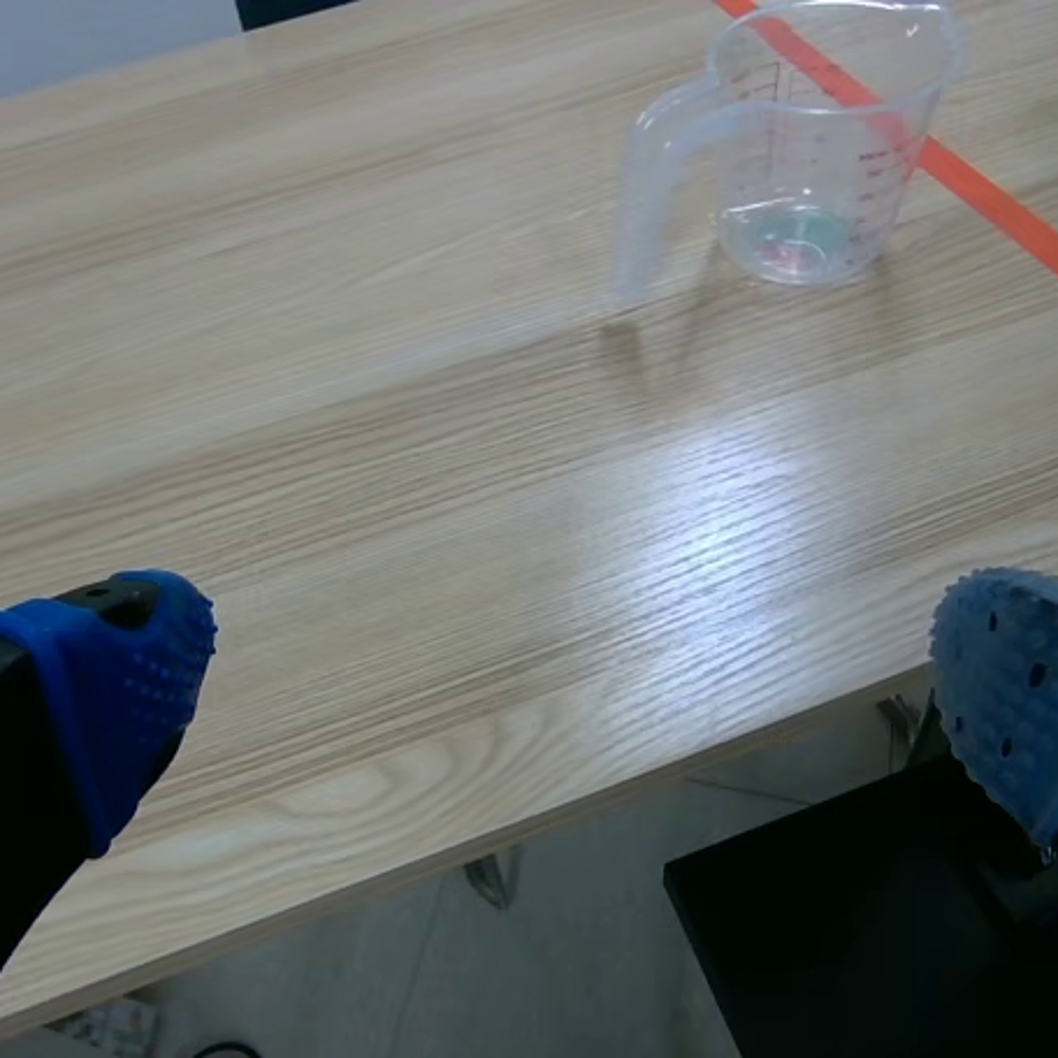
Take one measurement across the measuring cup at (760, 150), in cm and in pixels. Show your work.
Real size: about 11.2 cm
Endpoints: (627, 150), (919, 150)
Apparent size = 919 - 627 = 292 px
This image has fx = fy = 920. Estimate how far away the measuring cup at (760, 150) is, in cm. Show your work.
Distance = focal length * real size / apparent size = 920 * 11.2 / 292 = 35.3 cm
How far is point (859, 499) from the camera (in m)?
0.33
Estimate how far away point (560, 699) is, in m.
0.30
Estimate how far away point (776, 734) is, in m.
0.29
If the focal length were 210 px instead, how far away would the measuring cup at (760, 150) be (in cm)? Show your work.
Distance = focal length * real size / apparent size = 210 * 11.2 / 292 = 8.1 cm
